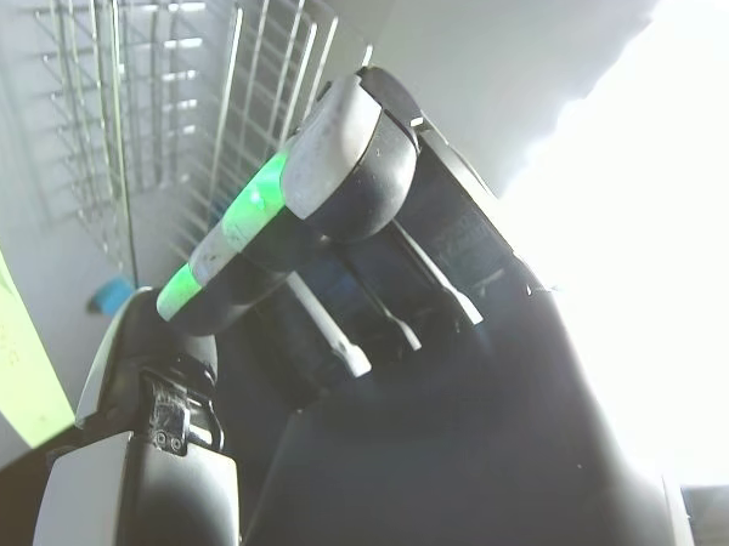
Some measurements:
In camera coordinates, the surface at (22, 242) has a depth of 31.6 centimeters.
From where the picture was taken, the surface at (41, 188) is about 29.7 centimeters away.
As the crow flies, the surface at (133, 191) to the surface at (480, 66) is 32.5 centimeters.
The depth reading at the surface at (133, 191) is 35.8 centimeters.
